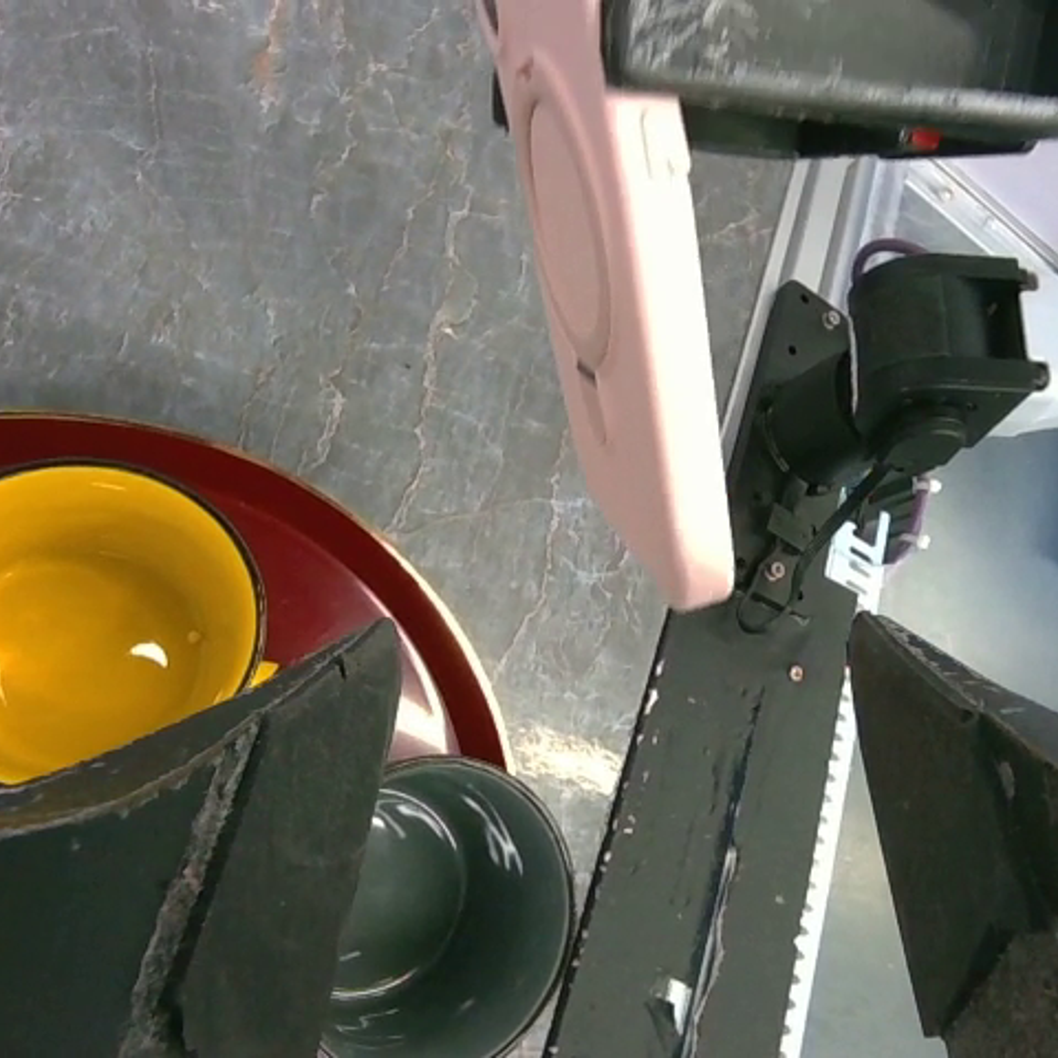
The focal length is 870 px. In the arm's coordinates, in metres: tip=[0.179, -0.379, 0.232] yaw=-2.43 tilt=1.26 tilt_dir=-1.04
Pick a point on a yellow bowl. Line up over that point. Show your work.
Yellow bowl: at (71, 618)
Spot straight below the gripper: (349, 743)
Gap right in the image ≈ -0.098 m
Gap up in the image ≈ 0.036 m
Image right, in the arm's axes = (cos(yaw), sin(yaw)) = (cos(-2.43), sin(-2.43)) = (-0.757, -0.653)
Image up, in the arm's axes = (-sin(yaw), cos(yaw)) = (0.653, -0.757)
Move = gap right × image right + gap up × image up = -0.098 × (-0.757, -0.653) + 0.036 × (0.653, -0.757) = (0.098, 0.037) m
Goal = tip + move = (0.179, -0.379) + (0.098, 0.037) = (0.277, -0.342) m
Length of the move = √(0.098² + 0.037²) = 0.105 m
Already lined up (within 0.02 m)? 0.105 ≥ 0.02, so no
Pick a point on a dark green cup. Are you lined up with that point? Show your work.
Dark green cup: at (435, 904)
Spot straight below the gripper: (349, 743)
Gap right in the image ≈ 0.035 m
Gap up in the image ≈ -0.058 m
Image right, in the arm's axes = (cos(yaw), sin(yaw)) = (cos(-2.43), sin(-2.43)) = (-0.757, -0.653)
Image up, in the arm's axes = (-sin(yaw), cos(yaw)) = (0.653, -0.757)
Move = gap right × image right + gap up × image up = 0.035 × (-0.757, -0.653) + (-0.058) × (0.653, -0.757) = (-0.064, 0.021) m
Goal = tip + move = (0.179, -0.379) + (-0.064, 0.021) = (0.115, -0.358) m
Length of the move = √((-0.064)² + 0.021²) = 0.067 m
Lined up (within 0.02 m)? 0.067 ≥ 0.02, so no
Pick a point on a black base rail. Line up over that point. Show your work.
Black base rail: at (721, 838)
Spot straight below the gripper: (349, 743)
Gap right in the image ≈ 0.176 m
Gap up in the image ≈ -0.034 m
Image right, in the arm's axes = (cos(yaw), sin(yaw)) = (cos(-2.43), sin(-2.43)) = (-0.757, -0.653)
Image up, in the arm's axes = (-sin(yaw), cos(yaw)) = (0.653, -0.757)
Move = gap right × image right + gap up × image up = 0.176 × (-0.757, -0.653) + (-0.034) × (0.653, -0.757) = (-0.155, -0.089) m
Goal = tip + move = (0.179, -0.379) + (-0.155, -0.089) = (0.024, -0.468) m
Length of the move = √((-0.155)² + (-0.089)²) = 0.179 m
Already lined up (within 0.02 m)? 0.179 ≥ 0.02, so no
